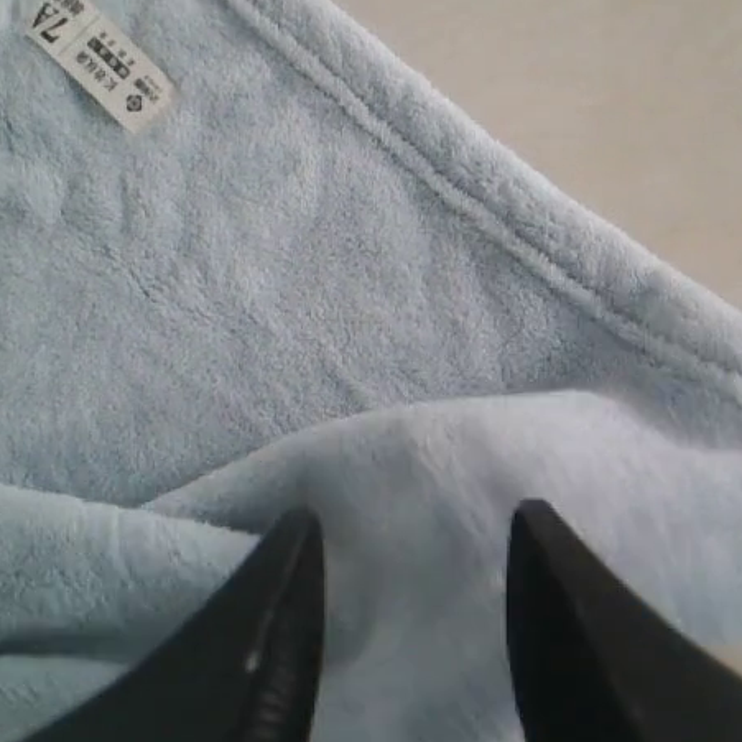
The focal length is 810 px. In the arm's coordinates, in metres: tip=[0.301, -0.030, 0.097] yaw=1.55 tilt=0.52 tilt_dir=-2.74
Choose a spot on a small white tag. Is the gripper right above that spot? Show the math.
Small white tag: at (68, 27)
Spot straight below the gripper: (485, 511)
Offset right in the picture ≈ -0.131 m
Offset up in the picture ≈ 0.143 m
Picture right, in the arm's axes = (cos(yaw), sin(yaw)) = (cos(1.55), sin(1.55)) = (0.021, 1.000)
Picture up, in the arm's axes = (-sin(yaw), cos(yaw)) = (-1.000, 0.021)
Move = offset right · picture right + offset up · picture up = -0.131 · (0.021, 1.000) + 0.143 · (-1.000, 0.021) = (-0.146, -0.128) m
Goal = tip + move = (0.301, -0.030) + (-0.146, -0.128) = (0.155, -0.158) m
Length of the move = √((-0.146)² + (-0.128)²) = 0.194 m
Lined up (within 0.02 m)? 0.194 ≥ 0.02, so no
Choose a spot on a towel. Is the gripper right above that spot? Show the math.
Towel: at (229, 315)
Spot straight below the gripper: (485, 511)
Offset right in the picture ≈ -0.073 m
Offset up in the picture ≈ 0.052 m
Picture right, in the arm's axes = (cos(yaw), sin(yaw)) = (cos(1.55), sin(1.55)) = (0.021, 1.000)
Picture up, in the arm's axes = (-sin(yaw), cos(yaw)) = (-1.000, 0.021)
Move = offset right · picture right + offset up · picture up = -0.073 · (0.021, 1.000) + 0.052 · (-1.000, 0.021) = (-0.054, -0.072) m
Goal = tip + move = (0.301, -0.030) + (-0.054, -0.072) = (0.247, -0.102) m
Length of the move = √((-0.054)² + (-0.072)²) = 0.090 m
Lined up (within 0.02 m)? 0.090 ≥ 0.02, so no
